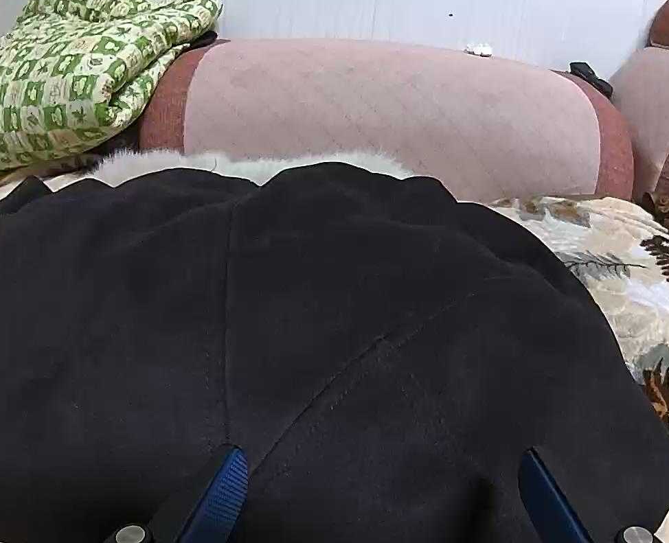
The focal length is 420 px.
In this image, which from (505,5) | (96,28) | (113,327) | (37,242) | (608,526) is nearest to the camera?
(608,526)

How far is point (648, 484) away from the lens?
4.74 inches

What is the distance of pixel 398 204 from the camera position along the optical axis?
249mm

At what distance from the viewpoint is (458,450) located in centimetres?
12.9

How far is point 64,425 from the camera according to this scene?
0.115 meters

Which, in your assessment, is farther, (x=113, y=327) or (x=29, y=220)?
(x=29, y=220)

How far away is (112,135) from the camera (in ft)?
1.727

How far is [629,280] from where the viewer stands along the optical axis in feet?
1.256

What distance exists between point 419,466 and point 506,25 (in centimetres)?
88.2

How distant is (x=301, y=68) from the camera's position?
559 mm

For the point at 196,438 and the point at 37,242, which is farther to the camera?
the point at 37,242

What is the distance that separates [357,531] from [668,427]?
0.772 ft

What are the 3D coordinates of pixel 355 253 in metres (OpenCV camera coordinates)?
(0.009, -0.008, 0.191)

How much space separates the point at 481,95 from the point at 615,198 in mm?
275

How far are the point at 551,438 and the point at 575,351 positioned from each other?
2.06 inches

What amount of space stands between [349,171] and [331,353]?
0.156 meters

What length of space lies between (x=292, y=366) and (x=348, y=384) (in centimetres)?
2.0

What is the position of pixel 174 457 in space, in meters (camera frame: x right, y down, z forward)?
(-0.051, 0.055, 0.116)

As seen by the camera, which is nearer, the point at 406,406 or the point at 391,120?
the point at 406,406

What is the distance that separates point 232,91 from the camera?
0.554 metres

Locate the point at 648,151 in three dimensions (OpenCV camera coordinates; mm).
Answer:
(537, -239, 574)

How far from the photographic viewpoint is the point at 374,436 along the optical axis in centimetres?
12.9

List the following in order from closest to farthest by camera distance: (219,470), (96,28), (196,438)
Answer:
(219,470) < (196,438) < (96,28)
